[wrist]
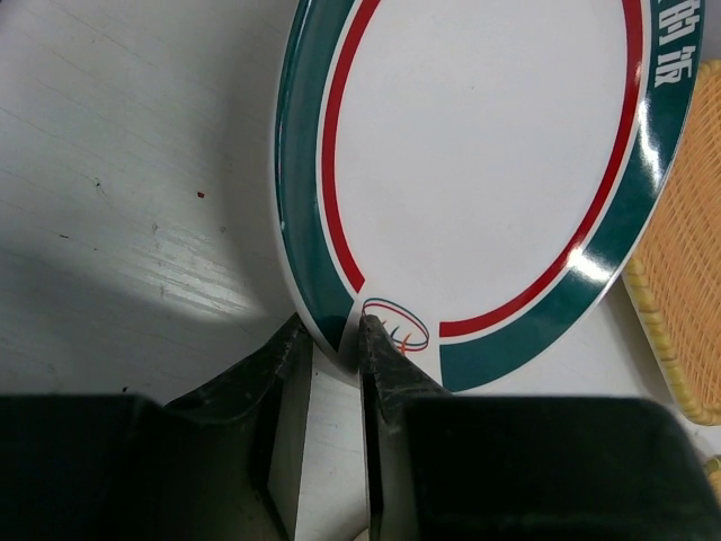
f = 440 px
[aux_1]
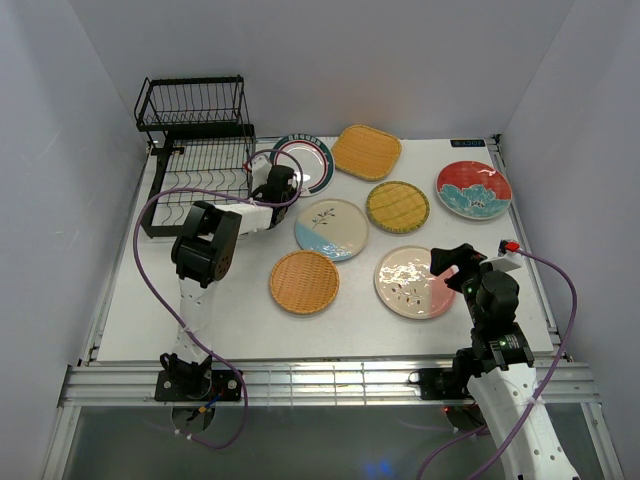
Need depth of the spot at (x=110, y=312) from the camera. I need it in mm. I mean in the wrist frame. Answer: roughly 126 millimetres
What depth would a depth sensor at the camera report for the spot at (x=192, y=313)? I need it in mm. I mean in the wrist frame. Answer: roughly 138 millimetres
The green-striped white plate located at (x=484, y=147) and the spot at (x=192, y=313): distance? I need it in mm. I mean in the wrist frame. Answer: roughly 118 millimetres
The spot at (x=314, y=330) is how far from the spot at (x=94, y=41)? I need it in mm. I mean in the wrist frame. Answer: roughly 105 millimetres
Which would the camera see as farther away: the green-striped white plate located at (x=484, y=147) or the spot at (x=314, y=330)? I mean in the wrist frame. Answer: the green-striped white plate located at (x=484, y=147)
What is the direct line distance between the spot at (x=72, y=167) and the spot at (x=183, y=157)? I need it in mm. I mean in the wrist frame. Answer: roughly 30 millimetres
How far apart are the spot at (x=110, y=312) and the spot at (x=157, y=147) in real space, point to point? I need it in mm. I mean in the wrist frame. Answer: roughly 51 millimetres
